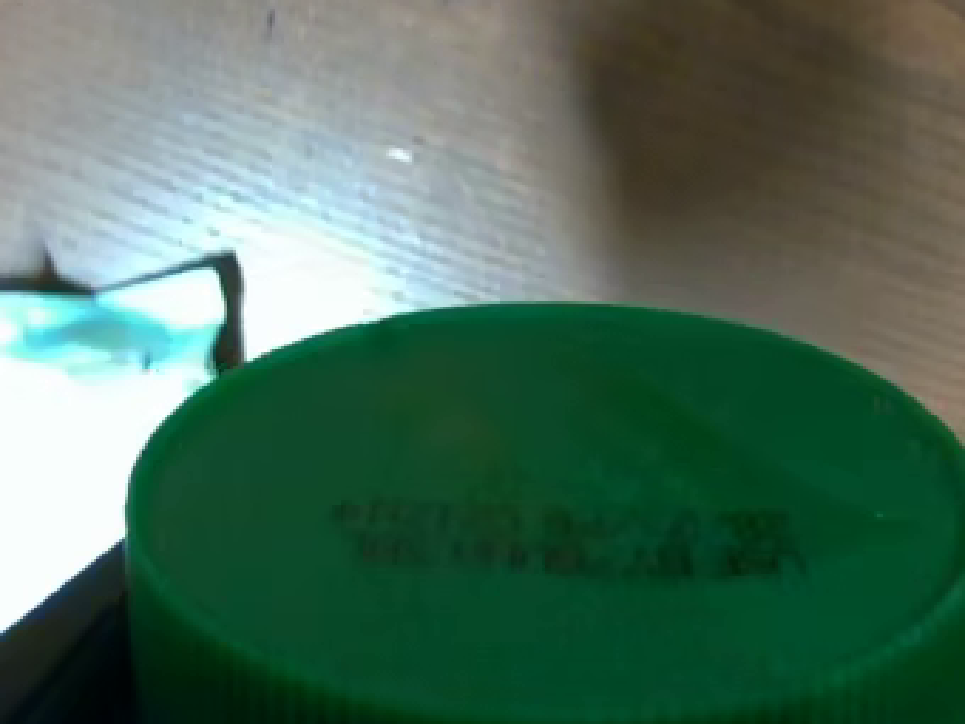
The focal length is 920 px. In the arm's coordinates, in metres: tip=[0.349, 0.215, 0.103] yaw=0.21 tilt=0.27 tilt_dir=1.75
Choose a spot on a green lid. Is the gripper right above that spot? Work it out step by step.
Green lid: pixel (580, 529)
Going straight down, the gripper lands at: (533, 317)
Error right in the picture ≈ 0.003 m
Error up in the picture ≈ 0.019 m (measured in the arm's xy plane; from this camera angle, the point appears below the landing spot)
Picture right, in the arm's axes = (cos(yaw), sin(yaw)) = (cos(0.21), sin(0.21)) = (0.978, 0.208)
Picture up, in the arm's axes = (-sin(yaw), cos(yaw)) = (-0.208, 0.978)
Move = error right * picture right + error up * picture up = 0.003 * (0.978, 0.208) + 0.019 * (-0.208, 0.978) = (-0.001, 0.019) m
Target = tip + move = (0.349, 0.215) + (-0.001, 0.019) = (0.348, 0.234) m
Length of the move = sqrt((-0.001)^2 + 0.019^2) = 0.019 m
Lined up (within 0.02 m)? 0.019 < 0.02, so yes
